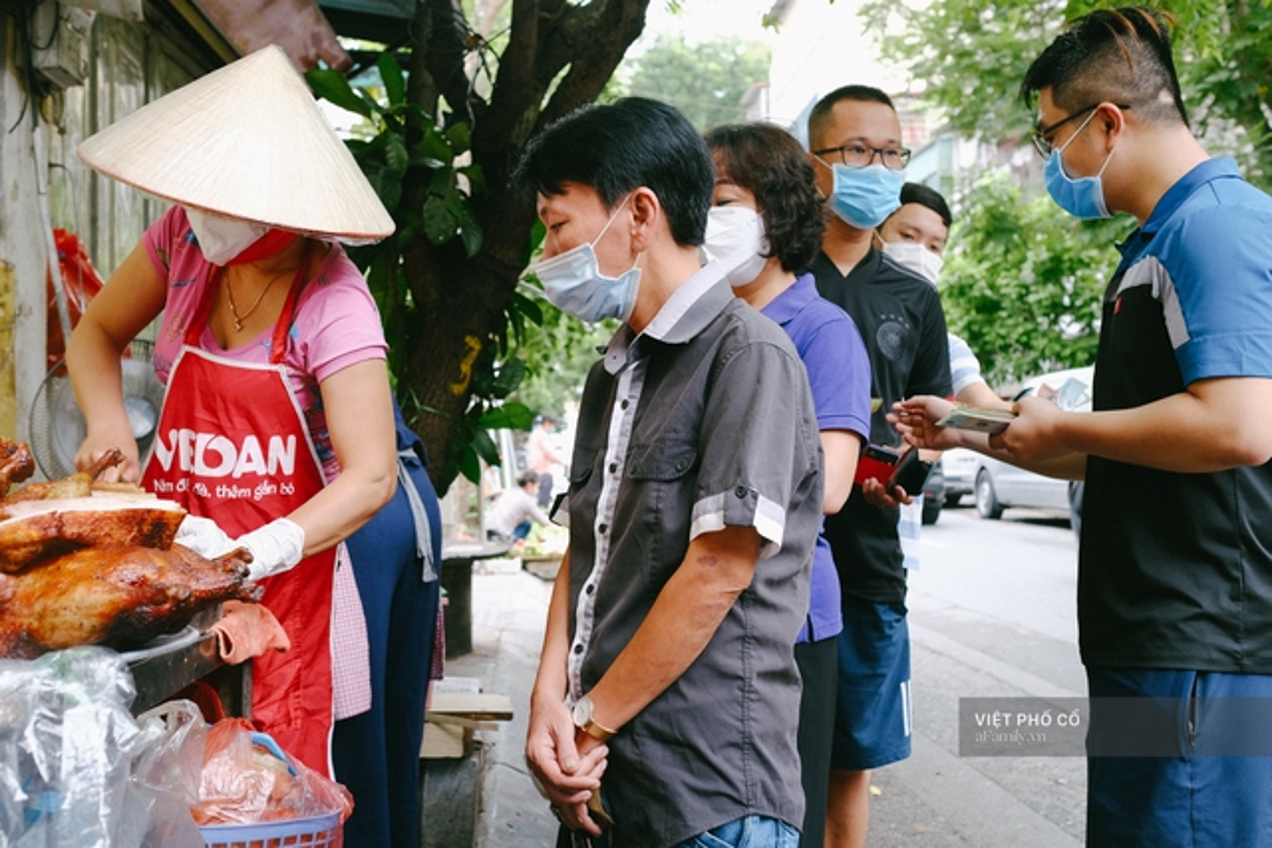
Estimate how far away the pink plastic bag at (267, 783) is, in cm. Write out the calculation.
Edges: (191, 806), (352, 801)
Actual span ≈ 22.9 cm
Span in the image = √((352 − 191)² + (806 − 801)²) = 161 px
Focal length ≈ 1190 px
Distance = focal length × actual span / span in the image = 1190 × 22.9 / 161 = 169.3 cm
